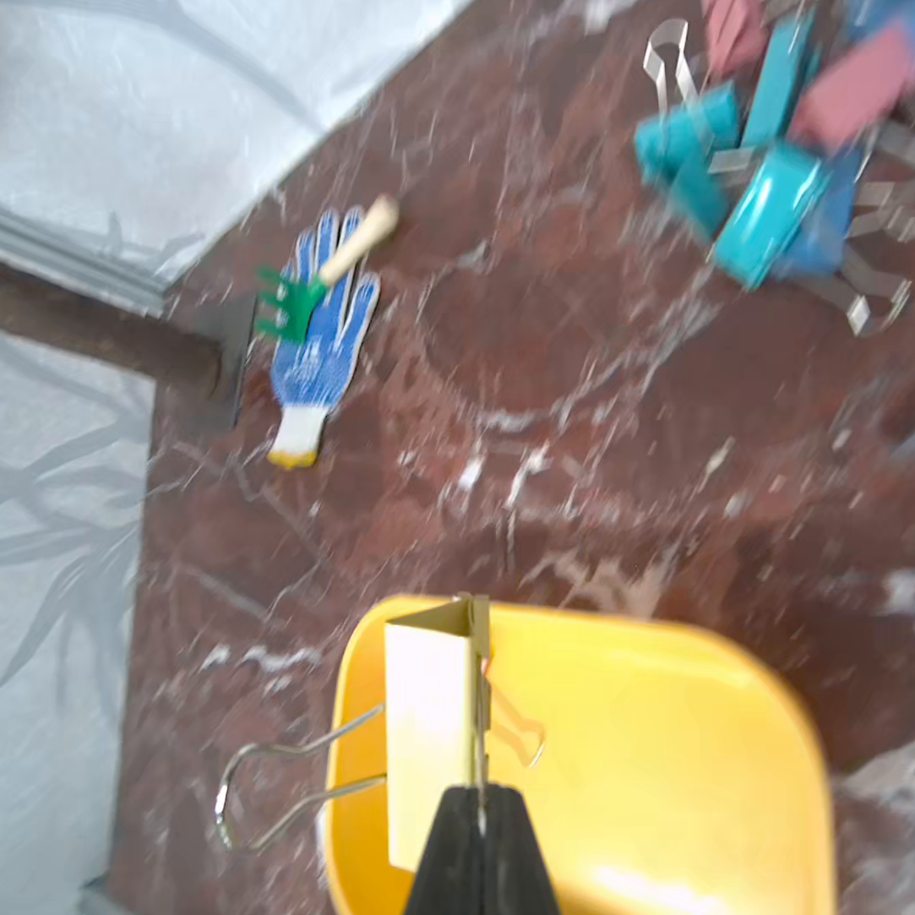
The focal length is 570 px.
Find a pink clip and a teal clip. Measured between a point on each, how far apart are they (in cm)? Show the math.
Pink clip: pixel (859, 88), depth ≈ 24.1 cm
Teal clip: pixel (786, 190), depth ≈ 24.5 cm
Difference in the image plane ≈ 4.8 cm
Depth difference = 24.5 − 24.1 = 0.4 cm
Total distance = √(difference in the image plane² + depth difference²) = √(4.8² + 0.4²) = 4.8 cm
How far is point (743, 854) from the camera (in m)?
0.24
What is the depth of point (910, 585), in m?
0.22
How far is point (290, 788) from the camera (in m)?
0.45
